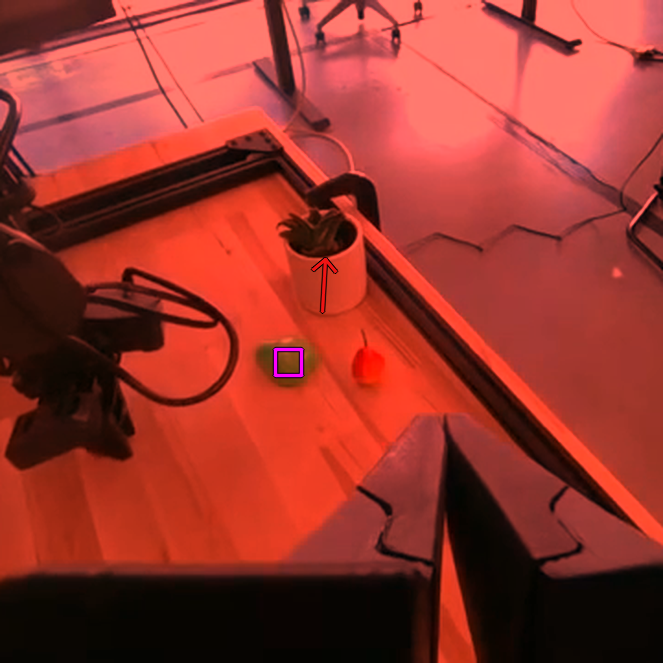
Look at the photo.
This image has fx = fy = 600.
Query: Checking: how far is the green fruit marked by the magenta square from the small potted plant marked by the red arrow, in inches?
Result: 3.9
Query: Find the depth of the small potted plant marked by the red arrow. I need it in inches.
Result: 21.6
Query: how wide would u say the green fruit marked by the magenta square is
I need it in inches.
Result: 2.2
